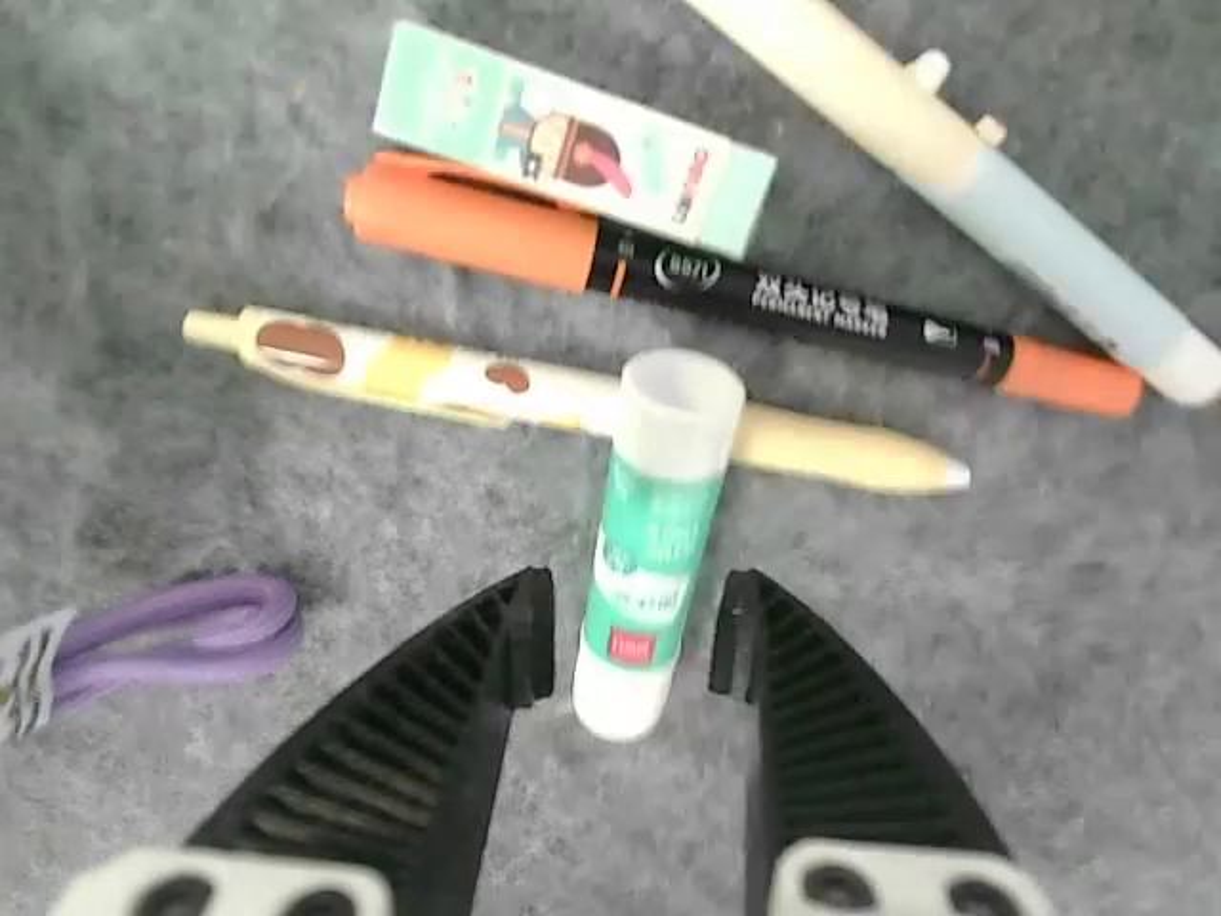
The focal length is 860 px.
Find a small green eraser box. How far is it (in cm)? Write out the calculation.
Position in the image: (575, 115)
Edges: (381, 74), (758, 210)
Span in pixels = √((758 - 381)² + (210 - 74)²) = 401 px
True span ≈ 6.1 cm
Distance = focal length · true span / span in pixels = 860 · 6.1 / 401 = 13.1 cm
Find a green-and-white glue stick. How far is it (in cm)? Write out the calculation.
Position in the image: (653, 544)
Edges: (598, 532), (701, 559)
Span in pixels = √((701 - 598)² + (559 - 532)²) = 106 px
True span ≈ 1.9 cm
Distance = focal length · true span / span in pixels = 860 · 1.9 / 106 = 15.4 cm
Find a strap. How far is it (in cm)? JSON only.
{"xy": [176, 668], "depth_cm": 17.0}
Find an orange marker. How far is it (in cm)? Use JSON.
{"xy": [764, 287], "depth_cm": 15.0}
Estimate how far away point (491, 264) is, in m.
0.15
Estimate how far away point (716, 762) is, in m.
0.20
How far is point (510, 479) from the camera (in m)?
0.17
